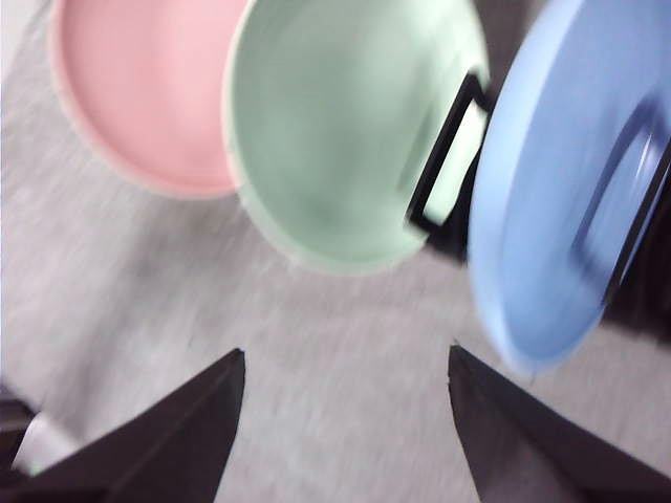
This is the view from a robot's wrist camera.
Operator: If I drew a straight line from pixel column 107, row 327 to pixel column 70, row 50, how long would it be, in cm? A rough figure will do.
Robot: 28
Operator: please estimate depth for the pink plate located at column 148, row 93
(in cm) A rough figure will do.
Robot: 38
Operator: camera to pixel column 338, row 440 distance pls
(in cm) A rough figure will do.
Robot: 37
